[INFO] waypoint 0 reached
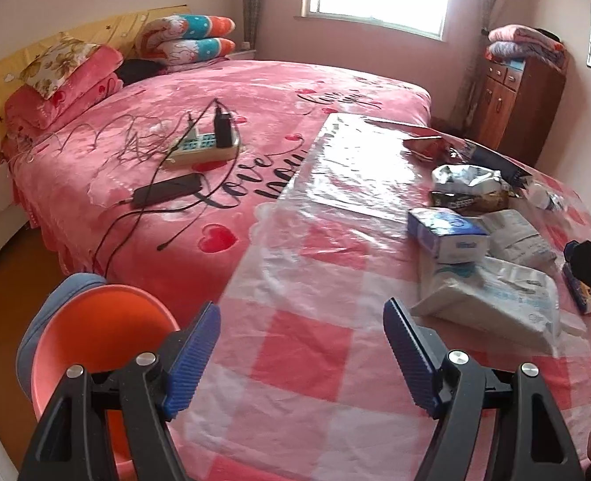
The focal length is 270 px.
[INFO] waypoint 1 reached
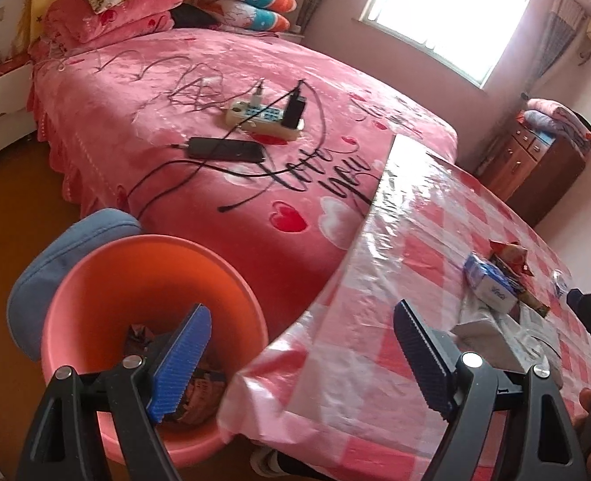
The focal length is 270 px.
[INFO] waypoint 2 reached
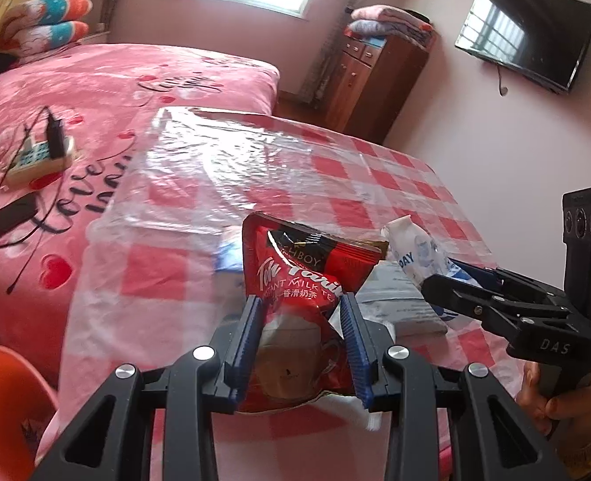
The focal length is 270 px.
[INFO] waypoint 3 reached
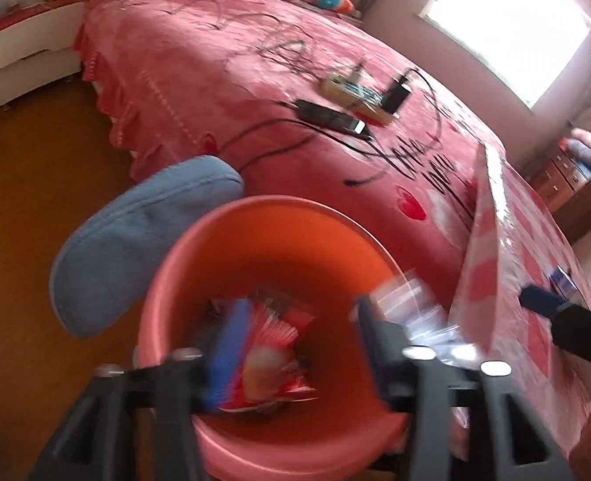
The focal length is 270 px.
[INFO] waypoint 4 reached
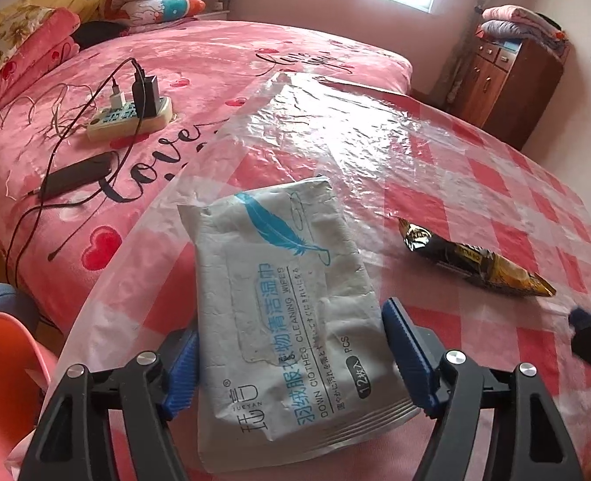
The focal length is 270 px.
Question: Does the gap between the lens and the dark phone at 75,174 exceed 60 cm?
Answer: Nope

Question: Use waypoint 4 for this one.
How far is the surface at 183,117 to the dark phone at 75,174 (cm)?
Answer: I get 22.2 cm.

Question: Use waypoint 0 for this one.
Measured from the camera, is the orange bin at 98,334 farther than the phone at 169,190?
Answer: Nope

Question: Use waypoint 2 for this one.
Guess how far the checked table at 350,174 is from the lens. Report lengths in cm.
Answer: 43.5 cm.

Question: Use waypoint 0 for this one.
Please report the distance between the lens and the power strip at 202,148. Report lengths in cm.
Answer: It's 54.3 cm away.

